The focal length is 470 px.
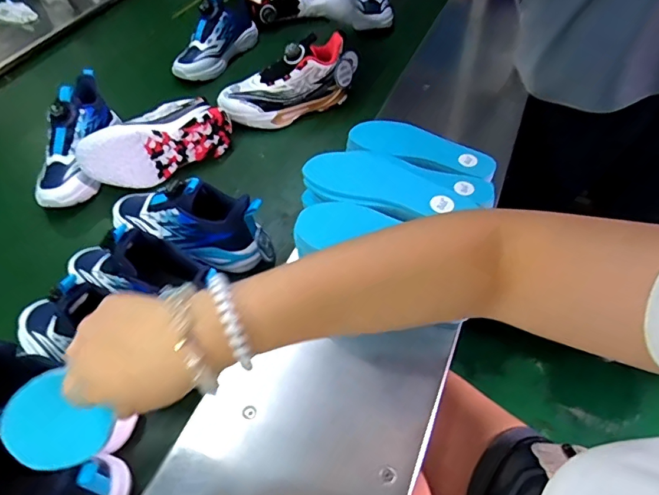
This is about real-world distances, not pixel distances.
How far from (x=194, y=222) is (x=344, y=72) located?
406 mm

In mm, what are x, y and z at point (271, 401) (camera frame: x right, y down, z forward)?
(-87, 230, 707)

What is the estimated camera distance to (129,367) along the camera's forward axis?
289 millimetres

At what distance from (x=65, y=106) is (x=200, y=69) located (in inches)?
10.70

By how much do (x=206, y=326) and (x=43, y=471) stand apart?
9.30 inches

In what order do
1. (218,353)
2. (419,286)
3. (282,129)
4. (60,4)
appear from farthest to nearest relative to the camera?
1. (60,4)
2. (282,129)
3. (419,286)
4. (218,353)

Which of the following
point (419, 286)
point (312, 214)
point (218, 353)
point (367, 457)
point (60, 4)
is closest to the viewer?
point (218, 353)

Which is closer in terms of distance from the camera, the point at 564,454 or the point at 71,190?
the point at 564,454

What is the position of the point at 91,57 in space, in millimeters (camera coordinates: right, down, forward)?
(-513, -410, 1015)

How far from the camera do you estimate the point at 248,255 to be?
62.5 cm

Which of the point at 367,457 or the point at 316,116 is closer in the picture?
the point at 367,457

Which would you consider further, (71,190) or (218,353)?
(71,190)

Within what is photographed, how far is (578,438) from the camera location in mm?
1109

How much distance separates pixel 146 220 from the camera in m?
0.641

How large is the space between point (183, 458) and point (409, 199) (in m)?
0.506

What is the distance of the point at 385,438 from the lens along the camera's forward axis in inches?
26.71

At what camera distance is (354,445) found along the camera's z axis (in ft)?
2.265

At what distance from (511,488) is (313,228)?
385 millimetres

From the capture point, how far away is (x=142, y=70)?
3.222 ft

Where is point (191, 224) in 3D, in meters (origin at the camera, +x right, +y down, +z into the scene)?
(-0.177, -0.029, 0.606)

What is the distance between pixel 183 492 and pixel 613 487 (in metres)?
0.622

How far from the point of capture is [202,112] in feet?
2.455

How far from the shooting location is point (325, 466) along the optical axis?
0.700 metres
